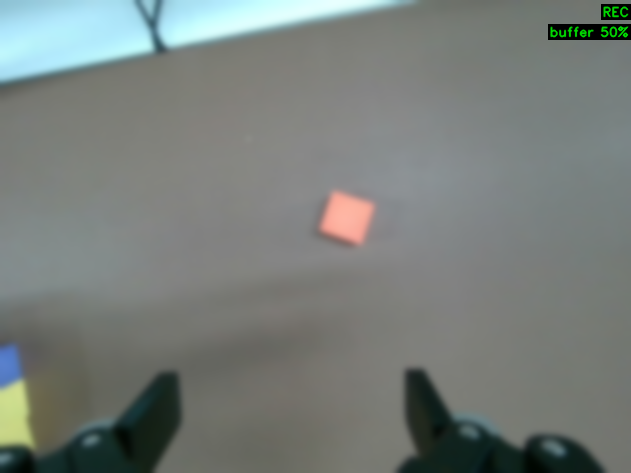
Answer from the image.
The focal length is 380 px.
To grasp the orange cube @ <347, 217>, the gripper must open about sixty-five millimetres.
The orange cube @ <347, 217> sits five hundred forty millimetres from the camera.
